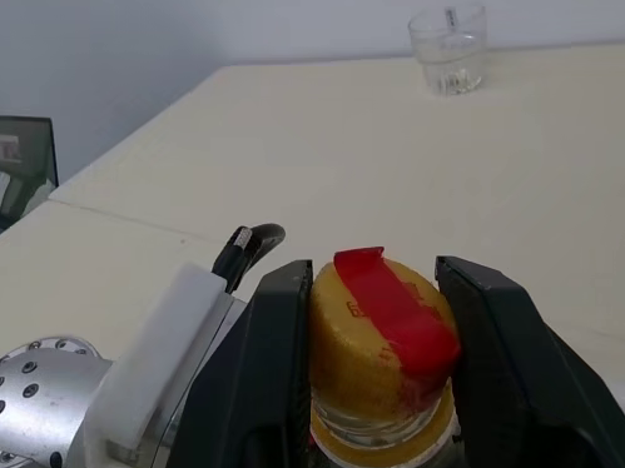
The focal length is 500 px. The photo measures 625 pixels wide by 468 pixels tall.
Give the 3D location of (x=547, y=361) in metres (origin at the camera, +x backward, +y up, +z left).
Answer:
(-0.063, -0.017, -0.031)

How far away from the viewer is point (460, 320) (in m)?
0.080

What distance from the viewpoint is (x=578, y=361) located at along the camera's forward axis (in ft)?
0.210

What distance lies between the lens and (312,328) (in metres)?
0.080

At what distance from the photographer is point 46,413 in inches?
6.83

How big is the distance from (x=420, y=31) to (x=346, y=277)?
51.3 centimetres

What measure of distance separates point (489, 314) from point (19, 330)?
0.499 m

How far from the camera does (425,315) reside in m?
0.079

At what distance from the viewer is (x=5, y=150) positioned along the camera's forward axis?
0.918 m

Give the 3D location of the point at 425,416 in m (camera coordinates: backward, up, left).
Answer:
(-0.083, -0.031, -0.019)

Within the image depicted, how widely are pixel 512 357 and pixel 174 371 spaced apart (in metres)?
0.078

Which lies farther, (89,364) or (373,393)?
(89,364)

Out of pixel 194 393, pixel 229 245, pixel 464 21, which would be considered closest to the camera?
pixel 194 393

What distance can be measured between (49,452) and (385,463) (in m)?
0.127

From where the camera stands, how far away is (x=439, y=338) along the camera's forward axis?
76mm

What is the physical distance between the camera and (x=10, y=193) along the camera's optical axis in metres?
0.931

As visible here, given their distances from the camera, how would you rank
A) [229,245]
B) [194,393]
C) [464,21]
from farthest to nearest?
[464,21] > [229,245] > [194,393]

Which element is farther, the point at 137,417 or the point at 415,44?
the point at 415,44

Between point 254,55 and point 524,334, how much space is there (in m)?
0.831

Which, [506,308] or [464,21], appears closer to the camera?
[506,308]

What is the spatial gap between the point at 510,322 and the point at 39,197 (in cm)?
95.3

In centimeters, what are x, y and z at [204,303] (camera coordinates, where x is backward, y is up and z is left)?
(-12.4, -1.7, 2.7)

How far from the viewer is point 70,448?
16.3 centimetres
